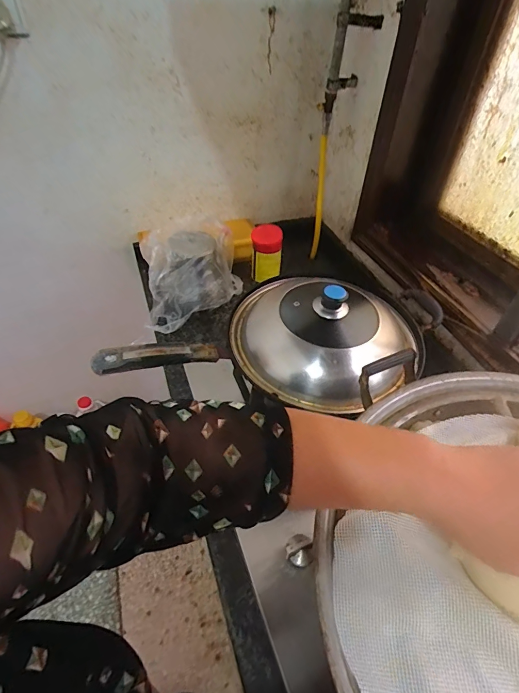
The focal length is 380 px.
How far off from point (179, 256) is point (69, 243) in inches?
16.59

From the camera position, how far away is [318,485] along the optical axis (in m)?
0.237

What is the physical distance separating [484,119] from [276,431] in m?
0.801

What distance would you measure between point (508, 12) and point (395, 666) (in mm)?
936

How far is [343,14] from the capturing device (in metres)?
0.755

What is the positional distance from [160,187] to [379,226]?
0.556 meters

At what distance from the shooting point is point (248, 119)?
3.044 ft

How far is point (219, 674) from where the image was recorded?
101.7cm

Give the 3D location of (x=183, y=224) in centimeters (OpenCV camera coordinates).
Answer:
(-16.3, -26.3, 81.8)

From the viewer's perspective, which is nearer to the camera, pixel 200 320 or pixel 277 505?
pixel 277 505

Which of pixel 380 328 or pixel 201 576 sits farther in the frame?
pixel 201 576

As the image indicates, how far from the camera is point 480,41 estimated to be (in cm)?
69.2

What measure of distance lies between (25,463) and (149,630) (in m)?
1.163

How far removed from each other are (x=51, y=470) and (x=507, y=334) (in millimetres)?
701

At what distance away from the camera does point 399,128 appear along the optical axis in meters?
0.799

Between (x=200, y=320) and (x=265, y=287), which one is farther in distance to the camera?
(x=200, y=320)

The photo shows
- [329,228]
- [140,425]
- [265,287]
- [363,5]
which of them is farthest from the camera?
[329,228]

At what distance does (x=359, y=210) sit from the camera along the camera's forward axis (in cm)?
96.0

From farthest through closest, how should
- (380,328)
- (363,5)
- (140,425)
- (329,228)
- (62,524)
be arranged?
(329,228), (363,5), (380,328), (140,425), (62,524)

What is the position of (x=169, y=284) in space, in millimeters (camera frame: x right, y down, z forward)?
(-183, -127, 775)

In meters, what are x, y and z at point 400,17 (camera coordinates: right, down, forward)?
(0.273, -0.637, 0.736)

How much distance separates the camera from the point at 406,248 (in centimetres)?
92.4

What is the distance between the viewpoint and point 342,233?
1056 millimetres
